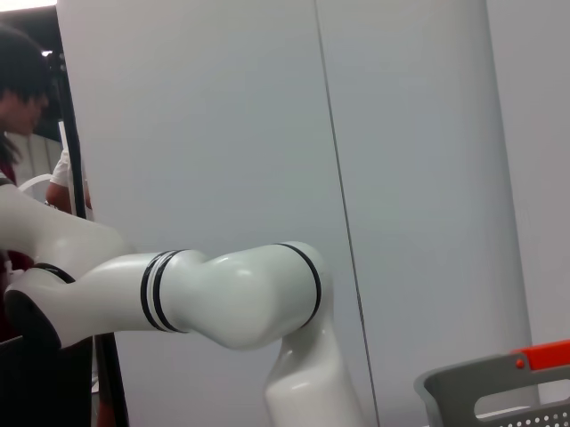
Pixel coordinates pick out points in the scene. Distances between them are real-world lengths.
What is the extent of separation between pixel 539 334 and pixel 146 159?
667 mm

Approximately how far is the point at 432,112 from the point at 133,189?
488mm

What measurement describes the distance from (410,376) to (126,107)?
0.625 metres

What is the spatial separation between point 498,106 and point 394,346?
1.368 feet

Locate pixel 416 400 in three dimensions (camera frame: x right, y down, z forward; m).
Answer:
(0.203, 0.298, 0.879)

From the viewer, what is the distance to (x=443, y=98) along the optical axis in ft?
2.808

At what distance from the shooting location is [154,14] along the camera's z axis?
851 millimetres

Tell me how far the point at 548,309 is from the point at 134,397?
0.651m

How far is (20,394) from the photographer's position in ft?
2.666

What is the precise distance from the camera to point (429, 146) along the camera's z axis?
85.8 cm

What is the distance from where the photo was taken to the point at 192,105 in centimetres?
85.3

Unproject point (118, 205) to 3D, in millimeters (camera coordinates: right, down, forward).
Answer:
(-271, -17, 856)

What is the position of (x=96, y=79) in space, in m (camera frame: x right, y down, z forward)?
(-0.304, -0.215, 0.853)

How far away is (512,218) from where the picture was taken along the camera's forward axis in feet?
2.837

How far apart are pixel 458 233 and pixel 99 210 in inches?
22.46

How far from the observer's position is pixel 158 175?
2.803 ft

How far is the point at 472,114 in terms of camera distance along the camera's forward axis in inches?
33.75

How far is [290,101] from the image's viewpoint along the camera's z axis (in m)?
0.853
